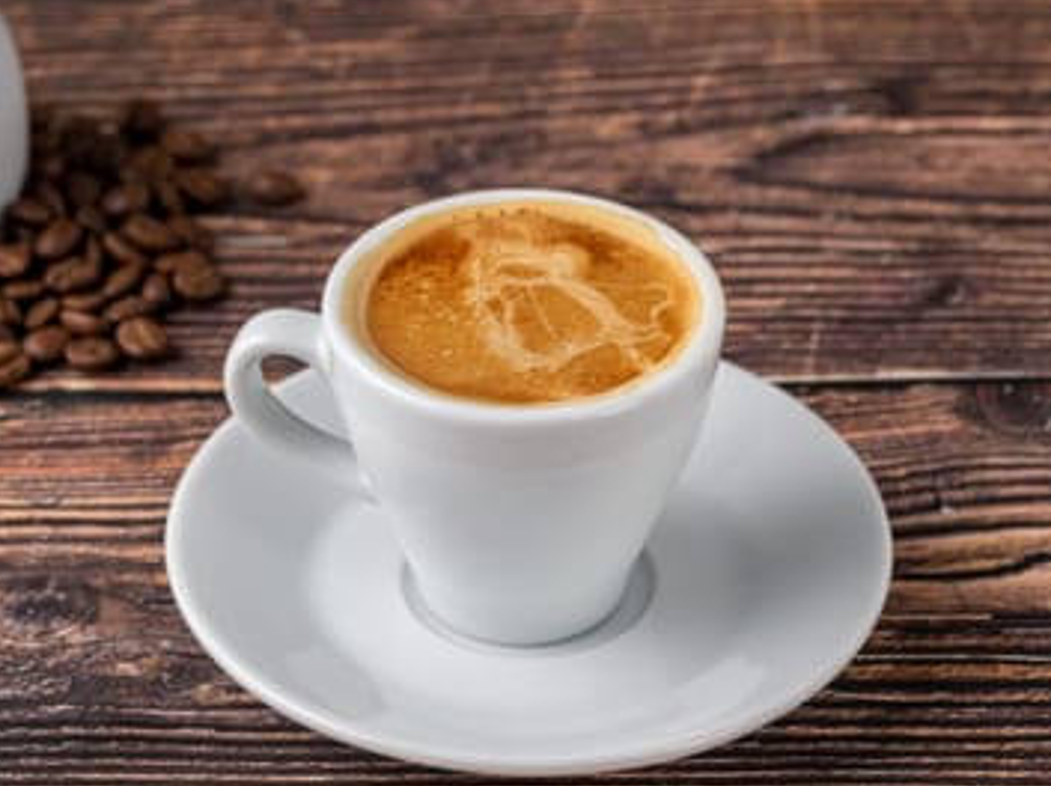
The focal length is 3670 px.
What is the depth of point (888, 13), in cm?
84.5
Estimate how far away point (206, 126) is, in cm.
80.5
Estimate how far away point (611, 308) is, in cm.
60.9
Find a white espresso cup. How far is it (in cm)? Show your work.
Pixel: (489, 465)
Edge pixels: (233, 352), (662, 507)
Apparent size = √((662 − 233)² + (507 − 352)²) = 456 px
Actual size ≈ 7.4 cm
Distance from the camera = focal length × actual size / apparent size = 3670 × 7.4 / 456 = 59.6 cm
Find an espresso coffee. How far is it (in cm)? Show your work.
Pixel: (528, 302)
Edge pixels: (355, 305), (701, 302)
Apparent size = √((701 − 355)² + (305 − 302)²) = 346 px
Actual size ≈ 5.7 cm
Distance from the camera = focal length × actual size / apparent size = 3670 × 5.7 / 346 = 60.5 cm
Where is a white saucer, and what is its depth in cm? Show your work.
Pixel: (573, 701)
Edge pixels: (186, 617), (882, 588)
Apparent size = √((882 − 186)² + (617 − 588)²) = 697 px
Actual size ≈ 11.7 cm
Distance from the camera = focal length × actual size / apparent size = 3670 × 11.7 / 697 = 61.6 cm
